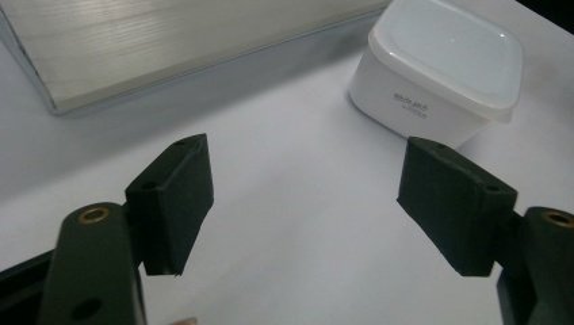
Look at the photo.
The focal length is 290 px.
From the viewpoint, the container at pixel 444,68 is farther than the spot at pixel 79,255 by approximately 14.3 cm.
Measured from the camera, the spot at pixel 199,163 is 9.9 cm away.
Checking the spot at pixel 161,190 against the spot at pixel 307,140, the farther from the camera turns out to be the spot at pixel 307,140.
